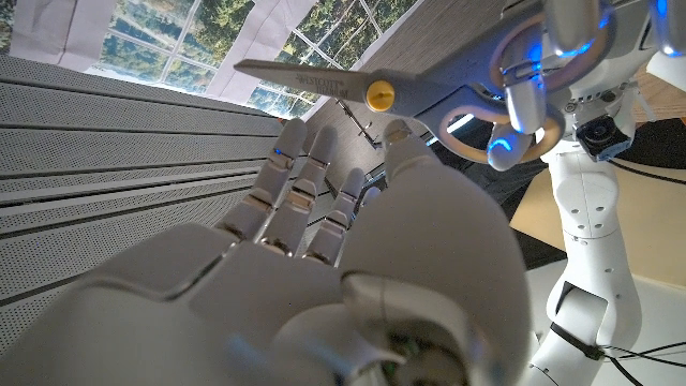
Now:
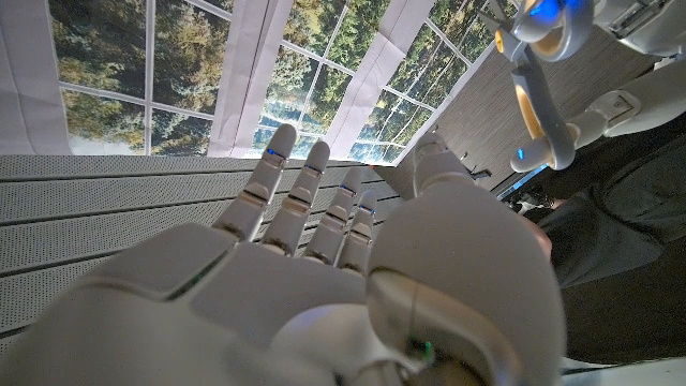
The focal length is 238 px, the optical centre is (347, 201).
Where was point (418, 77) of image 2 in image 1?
[331, 30]
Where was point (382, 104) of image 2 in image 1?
[290, 49]
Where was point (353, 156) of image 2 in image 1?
[254, 102]
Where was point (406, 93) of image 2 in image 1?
[317, 45]
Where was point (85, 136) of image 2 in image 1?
out of view
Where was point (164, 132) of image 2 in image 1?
out of view
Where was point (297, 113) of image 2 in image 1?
[176, 28]
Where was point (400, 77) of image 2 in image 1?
[311, 24]
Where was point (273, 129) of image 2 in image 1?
[138, 41]
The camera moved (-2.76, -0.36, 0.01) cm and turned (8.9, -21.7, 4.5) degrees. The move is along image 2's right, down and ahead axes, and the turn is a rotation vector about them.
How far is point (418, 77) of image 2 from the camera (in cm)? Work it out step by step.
In image 1: (331, 30)
Lens distortion: small, but non-square pixels can throw off triangulation
Depth by eye: about 84.0 cm
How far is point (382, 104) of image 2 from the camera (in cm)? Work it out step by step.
In image 1: (290, 49)
Lens distortion: small, but non-square pixels can throw off triangulation
Depth by eye: about 83.4 cm
